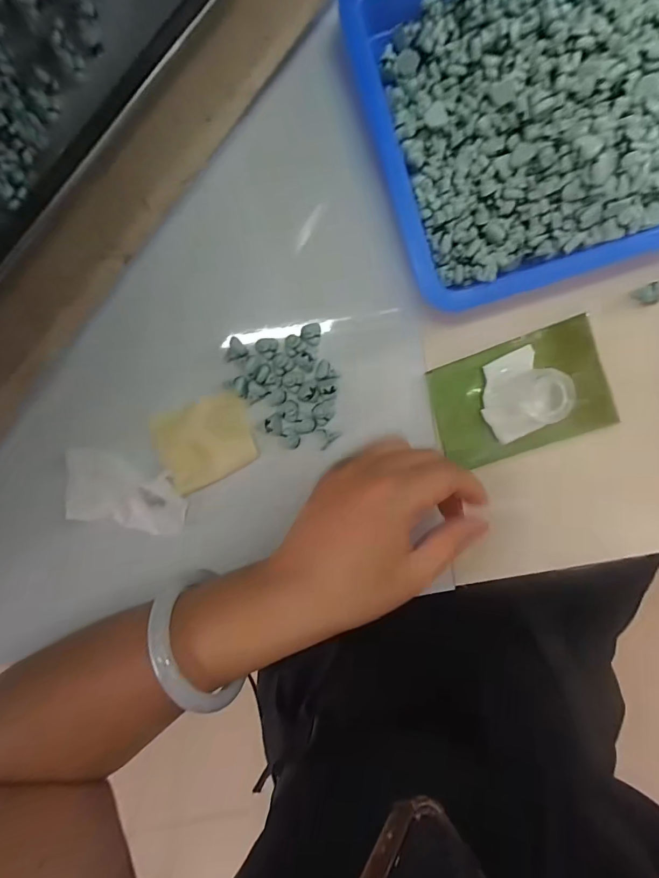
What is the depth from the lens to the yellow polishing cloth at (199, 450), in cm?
24.2
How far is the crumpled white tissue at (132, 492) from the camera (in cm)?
24.2
